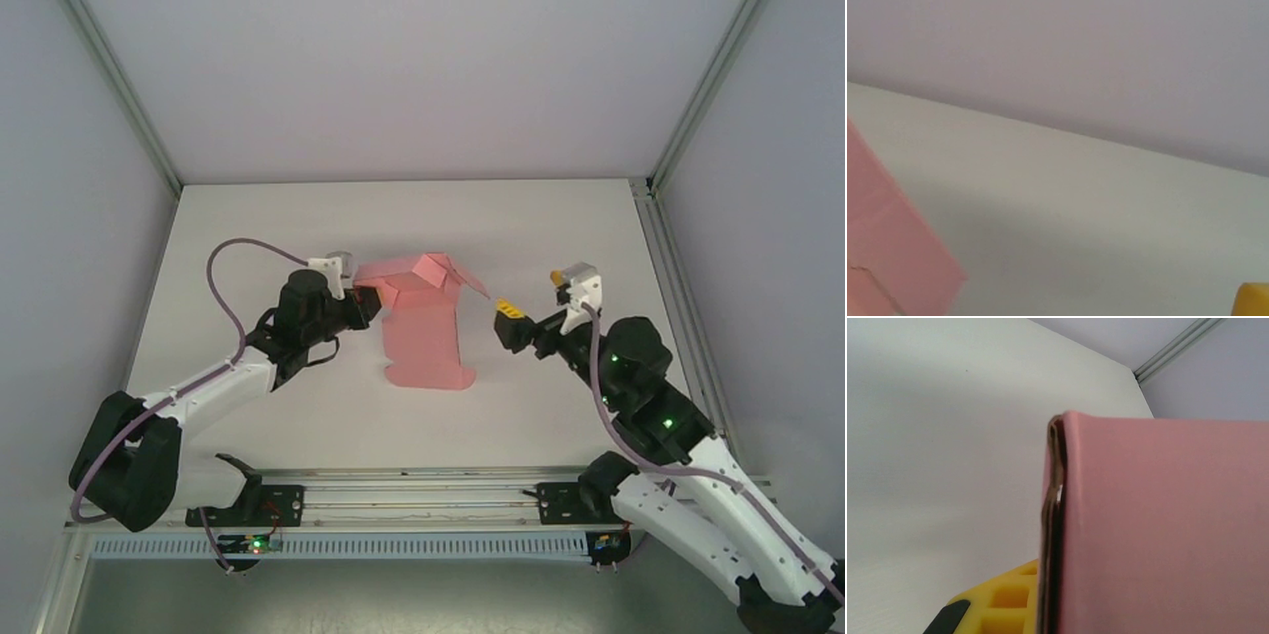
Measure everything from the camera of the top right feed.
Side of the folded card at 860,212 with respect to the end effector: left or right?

left

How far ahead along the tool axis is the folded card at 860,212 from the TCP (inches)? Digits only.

3.9

